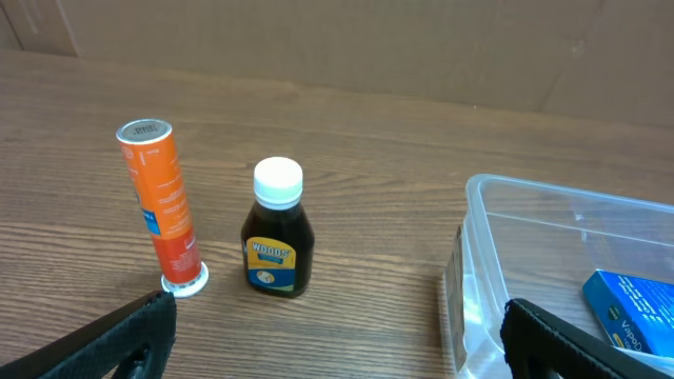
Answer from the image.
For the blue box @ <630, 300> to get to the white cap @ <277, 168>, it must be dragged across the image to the left.
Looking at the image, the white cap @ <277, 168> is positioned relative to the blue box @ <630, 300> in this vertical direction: up.
